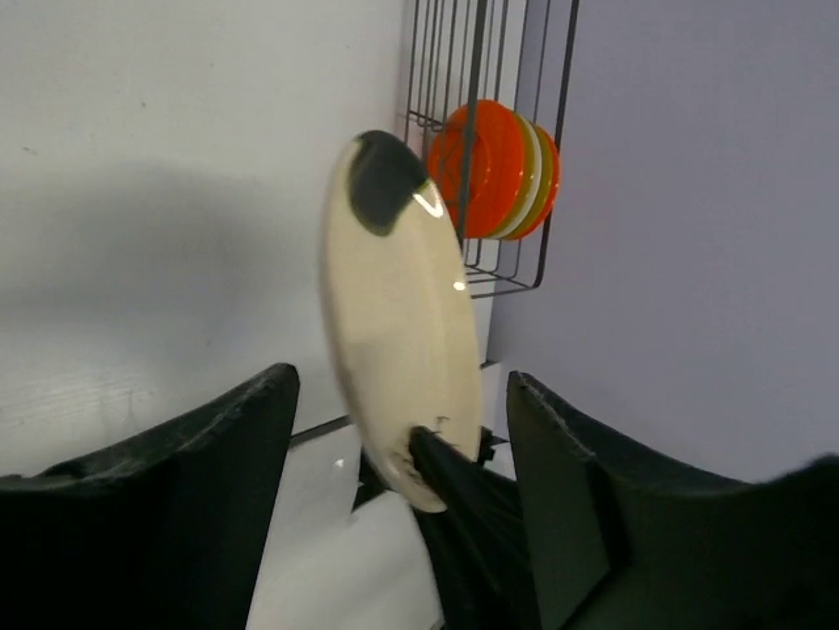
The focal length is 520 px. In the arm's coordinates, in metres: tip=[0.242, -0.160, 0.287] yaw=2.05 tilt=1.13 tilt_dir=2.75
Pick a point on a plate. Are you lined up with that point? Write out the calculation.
Plate: pixel (395, 292)
Spot straight below the gripper: (1, 280)
Error right in the image ≈ 0.064 m
Error up in the image ≈ 0.008 m (measured parallel to the ground, though from here the point appears below the landing spot)
Image right, in the arm's axes = (cos(yaw), sin(yaw)) = (cos(2.05), sin(2.05)) = (-0.461, 0.887)
Image up, in the arm's axes = (-sin(yaw), cos(yaw)) = (-0.887, -0.461)
Move = error right × image right + error up × image up = 0.064 × (-0.461, 0.887) + 0.008 × (-0.887, -0.461) = (-0.037, 0.053) m
New position = tip + move = (0.242, -0.160) + (-0.037, 0.053) = (0.205, -0.107) m
Distance to move = √((-0.037)² + 0.053²) = 0.065 m
Lined up (within 0.02 m)? 0.065 ≥ 0.02, so no
